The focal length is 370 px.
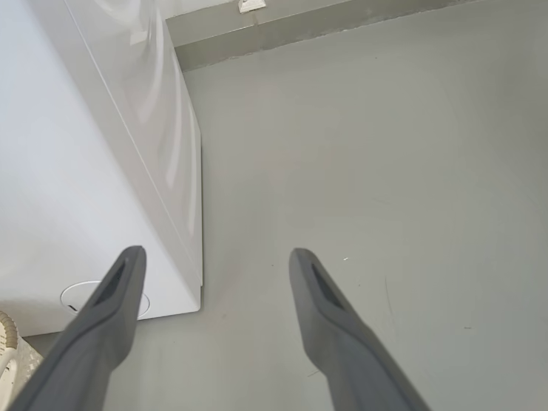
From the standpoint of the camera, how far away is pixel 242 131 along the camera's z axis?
72.5cm

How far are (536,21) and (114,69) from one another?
893 mm

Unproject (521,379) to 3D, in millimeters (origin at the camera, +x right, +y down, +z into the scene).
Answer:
(250, 178, 416)

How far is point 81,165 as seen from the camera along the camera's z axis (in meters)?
0.277

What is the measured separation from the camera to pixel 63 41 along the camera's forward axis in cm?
22.2

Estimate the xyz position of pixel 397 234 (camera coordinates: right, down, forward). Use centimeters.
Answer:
(16.7, 3.9, 54.2)

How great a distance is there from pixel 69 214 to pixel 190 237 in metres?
0.194

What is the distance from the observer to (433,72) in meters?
0.766

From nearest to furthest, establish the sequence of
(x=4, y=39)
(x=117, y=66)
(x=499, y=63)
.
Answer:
(x=4, y=39), (x=117, y=66), (x=499, y=63)

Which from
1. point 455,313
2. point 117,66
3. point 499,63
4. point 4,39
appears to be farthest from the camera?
point 499,63

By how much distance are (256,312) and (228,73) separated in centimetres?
61.4

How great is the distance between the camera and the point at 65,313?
0.428m

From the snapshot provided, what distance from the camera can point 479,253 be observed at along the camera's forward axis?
51.1cm

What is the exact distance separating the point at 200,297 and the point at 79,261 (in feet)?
0.587

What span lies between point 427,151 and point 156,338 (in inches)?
19.95

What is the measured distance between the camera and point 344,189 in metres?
0.605

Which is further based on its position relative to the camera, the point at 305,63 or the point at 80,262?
the point at 305,63

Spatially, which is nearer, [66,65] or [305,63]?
[66,65]

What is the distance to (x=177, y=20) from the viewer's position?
3.008 ft

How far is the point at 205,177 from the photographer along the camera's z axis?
0.658m

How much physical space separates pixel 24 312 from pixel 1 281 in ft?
0.237

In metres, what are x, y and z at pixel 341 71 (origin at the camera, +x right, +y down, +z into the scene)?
(0.142, -0.290, 0.812)

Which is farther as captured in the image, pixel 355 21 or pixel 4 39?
pixel 355 21
